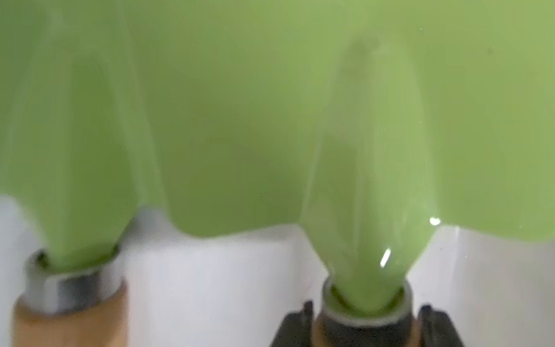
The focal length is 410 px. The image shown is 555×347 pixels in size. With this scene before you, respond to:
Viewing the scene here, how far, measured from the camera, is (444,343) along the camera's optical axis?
6.9 centimetres

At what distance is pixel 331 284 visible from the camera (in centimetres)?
7.5

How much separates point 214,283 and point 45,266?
0.134 ft

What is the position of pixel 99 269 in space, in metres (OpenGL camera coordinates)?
(-0.035, -0.017, -0.098)

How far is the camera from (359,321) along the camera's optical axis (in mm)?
70

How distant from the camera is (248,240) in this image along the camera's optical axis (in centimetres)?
11.8

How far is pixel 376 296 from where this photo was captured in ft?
0.233

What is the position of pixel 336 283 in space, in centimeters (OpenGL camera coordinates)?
(1.1, -1.7, -7.4)

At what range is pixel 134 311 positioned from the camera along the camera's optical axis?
122 mm

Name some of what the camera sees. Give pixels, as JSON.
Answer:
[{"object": "green shovel", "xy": [363, 6]}]

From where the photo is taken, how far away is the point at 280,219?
84 millimetres

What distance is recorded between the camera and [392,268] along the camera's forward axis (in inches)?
2.76
